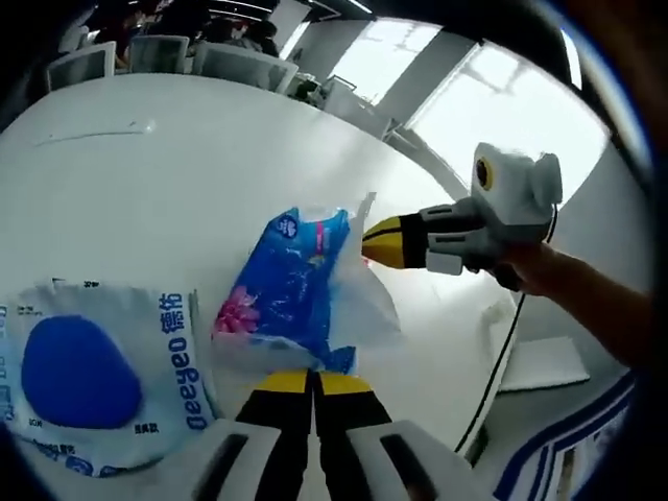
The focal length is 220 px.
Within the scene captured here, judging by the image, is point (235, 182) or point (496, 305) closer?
point (235, 182)

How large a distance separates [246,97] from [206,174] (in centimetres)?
47.0

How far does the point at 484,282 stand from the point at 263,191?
2.178 ft

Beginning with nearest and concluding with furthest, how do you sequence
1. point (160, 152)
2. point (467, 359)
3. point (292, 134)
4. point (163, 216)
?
point (163, 216) < point (160, 152) < point (467, 359) < point (292, 134)

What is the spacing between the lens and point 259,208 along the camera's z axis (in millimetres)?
253

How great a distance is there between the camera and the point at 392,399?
19.1 cm

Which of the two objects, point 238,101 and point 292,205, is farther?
point 238,101

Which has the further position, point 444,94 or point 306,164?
point 444,94

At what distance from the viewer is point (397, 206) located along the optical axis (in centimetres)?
46.4

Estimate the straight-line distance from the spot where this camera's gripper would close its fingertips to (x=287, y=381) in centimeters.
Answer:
3.7

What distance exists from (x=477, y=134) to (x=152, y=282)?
249.3 cm

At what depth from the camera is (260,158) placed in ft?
1.046

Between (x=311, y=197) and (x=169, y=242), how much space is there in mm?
208

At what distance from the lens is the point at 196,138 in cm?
27.6

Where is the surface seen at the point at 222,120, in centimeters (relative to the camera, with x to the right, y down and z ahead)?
(-20.7, -29.5, 34.5)

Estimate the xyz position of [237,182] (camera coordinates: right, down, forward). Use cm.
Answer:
(-11.4, -10.9, 26.1)

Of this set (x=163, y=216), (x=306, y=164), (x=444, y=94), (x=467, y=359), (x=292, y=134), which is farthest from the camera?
(x=444, y=94)

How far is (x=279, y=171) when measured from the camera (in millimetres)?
319

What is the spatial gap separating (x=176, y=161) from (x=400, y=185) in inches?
21.83

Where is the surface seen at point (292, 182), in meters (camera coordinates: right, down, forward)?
(-0.048, -0.126, 0.318)

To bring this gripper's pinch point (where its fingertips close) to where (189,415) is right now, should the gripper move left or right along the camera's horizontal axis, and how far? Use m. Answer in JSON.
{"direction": "left", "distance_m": 0.086}

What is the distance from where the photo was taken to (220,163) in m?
0.267

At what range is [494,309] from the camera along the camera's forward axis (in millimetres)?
406

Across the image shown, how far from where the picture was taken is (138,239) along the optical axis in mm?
154

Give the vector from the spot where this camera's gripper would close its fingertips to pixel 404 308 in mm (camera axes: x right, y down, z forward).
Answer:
(110, 8, 155)

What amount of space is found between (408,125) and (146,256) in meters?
2.773

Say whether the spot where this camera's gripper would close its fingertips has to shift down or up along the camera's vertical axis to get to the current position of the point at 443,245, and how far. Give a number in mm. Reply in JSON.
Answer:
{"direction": "up", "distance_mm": 66}
